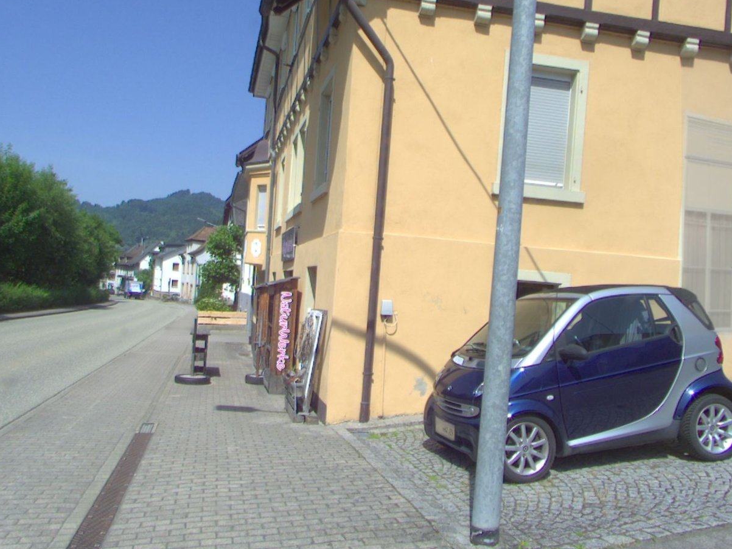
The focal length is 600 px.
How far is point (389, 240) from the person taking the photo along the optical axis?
298 inches

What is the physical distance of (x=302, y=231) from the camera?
1103cm

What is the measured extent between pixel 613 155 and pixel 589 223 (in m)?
0.93

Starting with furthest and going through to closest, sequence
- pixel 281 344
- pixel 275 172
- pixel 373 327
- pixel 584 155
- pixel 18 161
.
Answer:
pixel 18 161 → pixel 275 172 → pixel 281 344 → pixel 584 155 → pixel 373 327

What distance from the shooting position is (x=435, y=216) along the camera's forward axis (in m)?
7.79

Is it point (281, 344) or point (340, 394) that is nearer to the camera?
point (340, 394)

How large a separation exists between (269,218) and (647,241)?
38.9 feet

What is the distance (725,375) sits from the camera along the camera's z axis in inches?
216

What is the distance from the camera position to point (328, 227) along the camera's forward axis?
27.7 ft

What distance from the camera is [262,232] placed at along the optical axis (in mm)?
18788

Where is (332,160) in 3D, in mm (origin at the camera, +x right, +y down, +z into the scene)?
(-489, -1543, 8517)

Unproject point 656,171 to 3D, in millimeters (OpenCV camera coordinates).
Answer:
(3915, -1334, 8584)

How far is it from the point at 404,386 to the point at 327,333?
1182mm

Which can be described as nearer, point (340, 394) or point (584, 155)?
point (340, 394)

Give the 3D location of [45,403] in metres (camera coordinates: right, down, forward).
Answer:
(-4.29, 1.66, 7.57)

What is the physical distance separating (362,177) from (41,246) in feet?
137

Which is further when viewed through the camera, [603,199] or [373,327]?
[603,199]

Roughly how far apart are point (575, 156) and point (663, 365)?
3731 millimetres

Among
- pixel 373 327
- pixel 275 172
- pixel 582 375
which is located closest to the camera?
pixel 582 375

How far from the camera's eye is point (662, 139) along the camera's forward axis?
339 inches

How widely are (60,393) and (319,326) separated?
167 inches

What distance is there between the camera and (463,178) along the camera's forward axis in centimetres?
787

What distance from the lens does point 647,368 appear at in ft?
17.5
